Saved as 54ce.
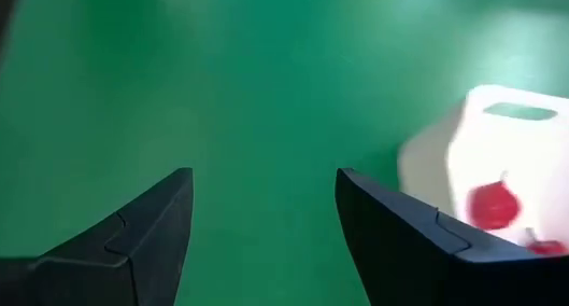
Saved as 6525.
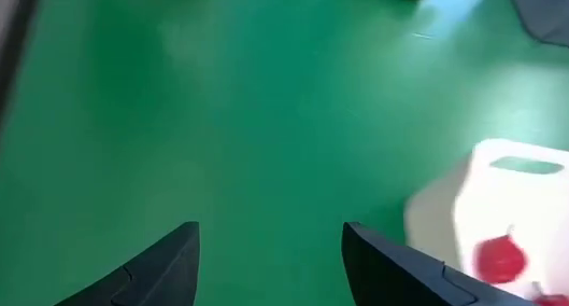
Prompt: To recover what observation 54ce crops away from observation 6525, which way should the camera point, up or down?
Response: up

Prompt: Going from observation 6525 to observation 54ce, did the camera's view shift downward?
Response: yes

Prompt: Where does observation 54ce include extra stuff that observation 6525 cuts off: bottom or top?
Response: bottom

